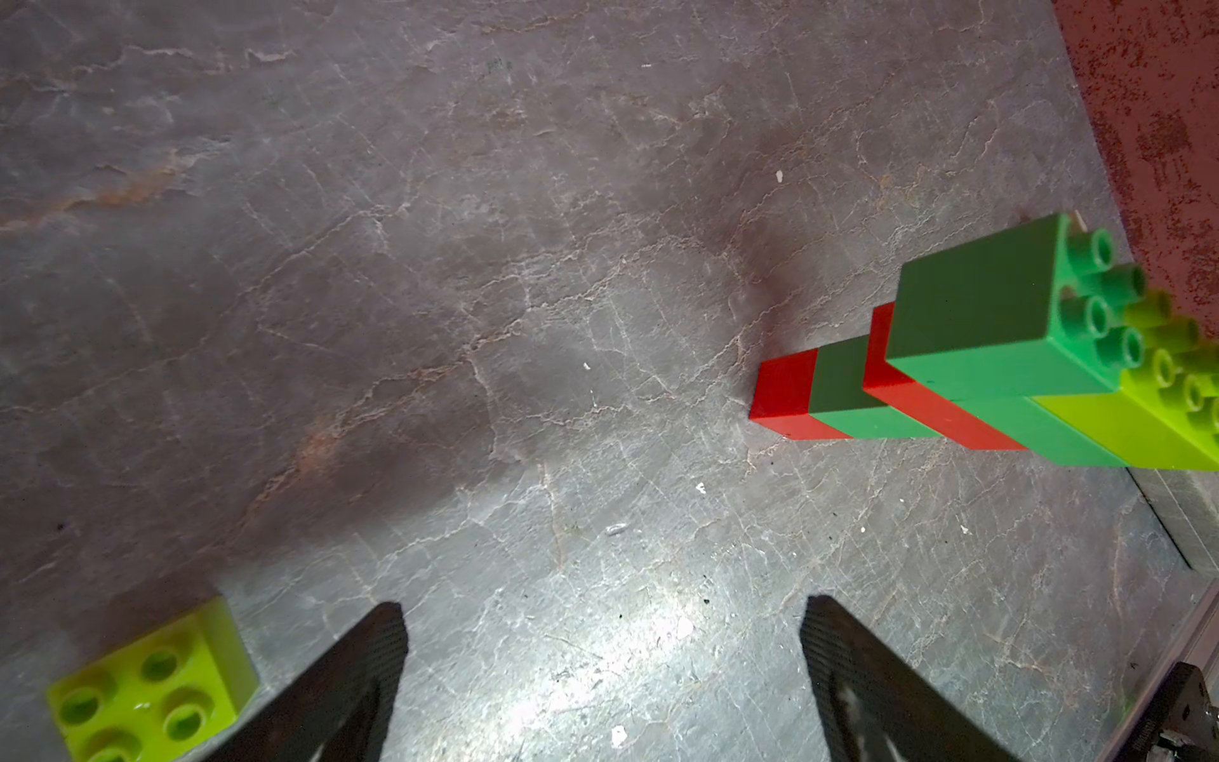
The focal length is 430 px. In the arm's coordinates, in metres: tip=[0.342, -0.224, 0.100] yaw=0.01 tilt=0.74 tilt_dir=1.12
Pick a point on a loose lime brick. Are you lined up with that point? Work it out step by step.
Loose lime brick: at (153, 685)
Where the gripper would land if it went straight down: (524, 548)
Error right in the image ≈ -0.103 m
Error up in the image ≈ -0.023 m
Image right, in the arm's axes = (cos(yaw), sin(yaw)) = (cos(0.01), sin(0.01)) = (1.000, 0.010)
Image up, in the arm's axes = (-sin(yaw), cos(yaw)) = (-0.010, 1.000)
Move = error right * image right + error up * image up = -0.103 * (1.000, 0.010) + (-0.023) * (-0.010, 1.000) = (-0.103, -0.024) m
New position = tip + move = (0.342, -0.224) + (-0.103, -0.024) = (0.239, -0.248) m
Length of the move = sqrt((-0.103)^2 + (-0.024)^2) = 0.106 m
Lined up (within 0.02 m)? 0.106 >= 0.02, so no
